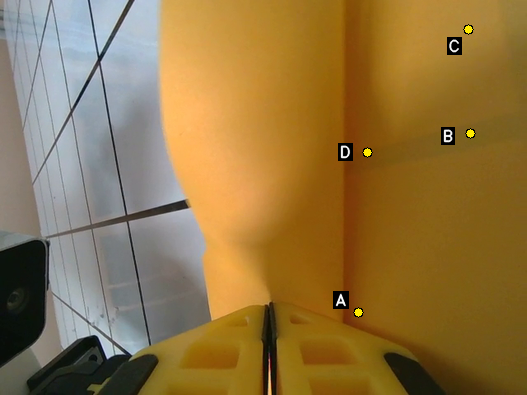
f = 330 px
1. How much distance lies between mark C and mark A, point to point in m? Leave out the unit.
0.062
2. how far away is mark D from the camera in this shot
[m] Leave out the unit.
0.071
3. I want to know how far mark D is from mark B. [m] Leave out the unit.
0.020
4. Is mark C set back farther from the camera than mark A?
No.
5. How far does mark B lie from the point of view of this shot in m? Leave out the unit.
0.055
